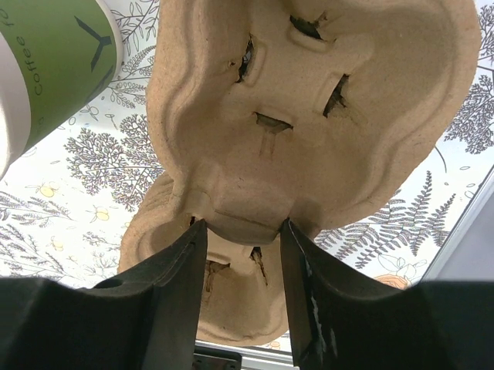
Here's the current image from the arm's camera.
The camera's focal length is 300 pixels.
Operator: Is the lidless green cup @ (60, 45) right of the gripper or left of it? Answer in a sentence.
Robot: Relative to the gripper, the lidless green cup @ (60, 45) is on the left.
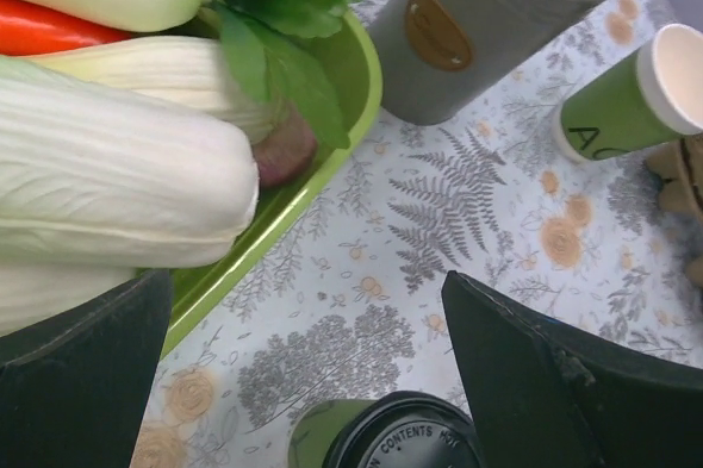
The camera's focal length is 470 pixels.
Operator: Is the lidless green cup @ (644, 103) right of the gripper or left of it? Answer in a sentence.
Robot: Relative to the gripper, the lidless green cup @ (644, 103) is on the right.
